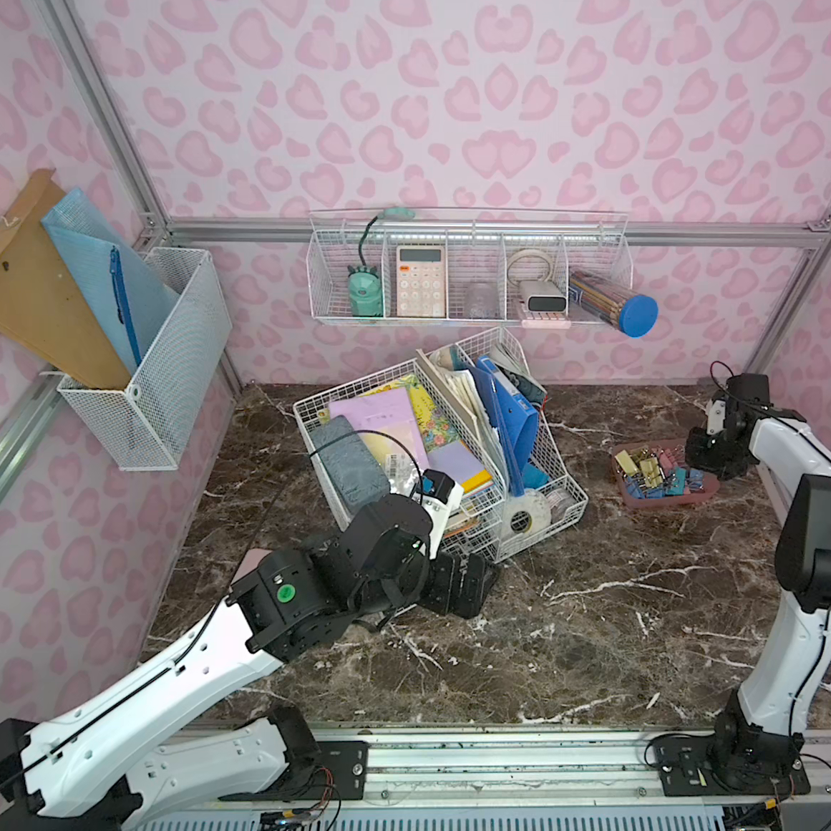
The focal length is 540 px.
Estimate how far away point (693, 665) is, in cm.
84.0
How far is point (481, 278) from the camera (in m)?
1.044
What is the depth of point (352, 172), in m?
0.906
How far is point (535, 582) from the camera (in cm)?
93.4
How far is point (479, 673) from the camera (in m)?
0.837
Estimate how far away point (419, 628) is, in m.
0.883
